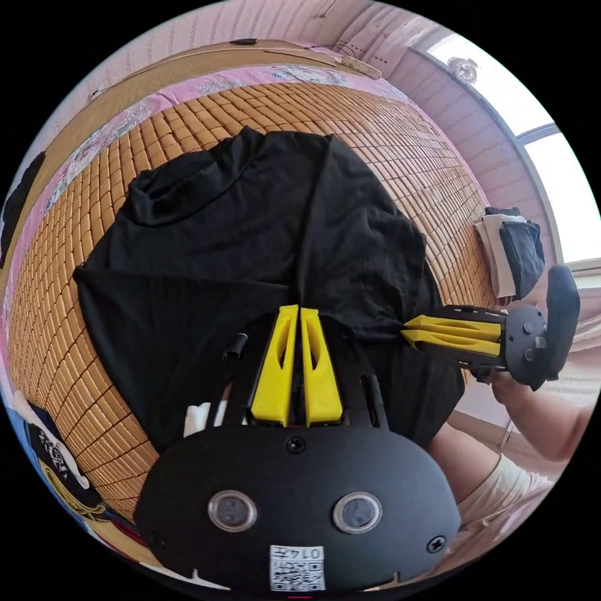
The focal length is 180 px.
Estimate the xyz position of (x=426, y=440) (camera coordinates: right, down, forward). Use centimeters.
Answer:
(21.7, 23.4, 20.5)

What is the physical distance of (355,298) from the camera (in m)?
0.189

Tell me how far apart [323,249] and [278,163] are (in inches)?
4.90

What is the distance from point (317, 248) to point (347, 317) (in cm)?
8.0

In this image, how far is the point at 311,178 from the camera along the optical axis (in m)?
0.182

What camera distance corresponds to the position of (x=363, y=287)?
0.192 meters

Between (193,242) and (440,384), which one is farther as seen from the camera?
(440,384)

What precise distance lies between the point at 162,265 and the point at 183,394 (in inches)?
5.09

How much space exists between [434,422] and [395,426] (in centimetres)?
10.9

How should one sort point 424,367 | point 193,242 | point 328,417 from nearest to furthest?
1. point 328,417
2. point 193,242
3. point 424,367

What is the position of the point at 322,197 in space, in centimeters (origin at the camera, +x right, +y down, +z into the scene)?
(2.3, -12.9, 18.4)

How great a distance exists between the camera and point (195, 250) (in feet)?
0.488

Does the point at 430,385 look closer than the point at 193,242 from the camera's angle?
No

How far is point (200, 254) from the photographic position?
15.0 centimetres

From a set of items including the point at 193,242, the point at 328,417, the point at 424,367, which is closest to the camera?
the point at 328,417

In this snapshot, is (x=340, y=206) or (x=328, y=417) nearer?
(x=328, y=417)

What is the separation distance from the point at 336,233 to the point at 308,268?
55 millimetres

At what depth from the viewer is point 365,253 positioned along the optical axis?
0.633ft

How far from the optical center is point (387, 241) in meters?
0.200

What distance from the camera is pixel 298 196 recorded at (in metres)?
0.178

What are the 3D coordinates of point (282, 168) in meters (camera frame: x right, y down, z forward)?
(-0.025, -0.166, 0.173)

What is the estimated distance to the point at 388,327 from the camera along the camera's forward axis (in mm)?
193
